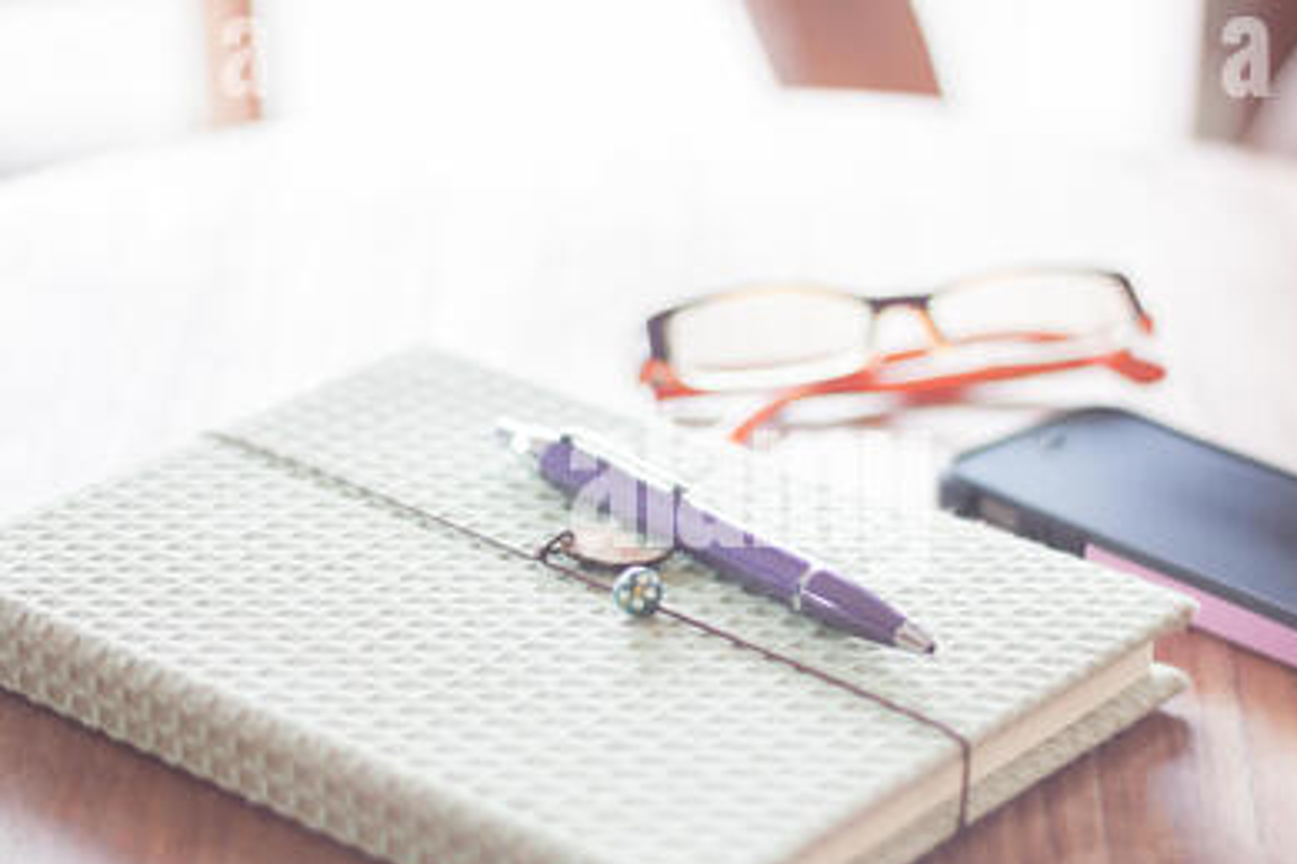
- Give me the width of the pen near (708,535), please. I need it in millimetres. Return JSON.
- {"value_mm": 11}
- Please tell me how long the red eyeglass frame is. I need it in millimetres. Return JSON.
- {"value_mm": 134}
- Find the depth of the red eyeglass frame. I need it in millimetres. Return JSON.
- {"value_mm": 863}
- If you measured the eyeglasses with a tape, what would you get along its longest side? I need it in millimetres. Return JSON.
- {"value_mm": 141}
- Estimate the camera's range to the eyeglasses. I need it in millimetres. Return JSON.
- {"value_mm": 865}
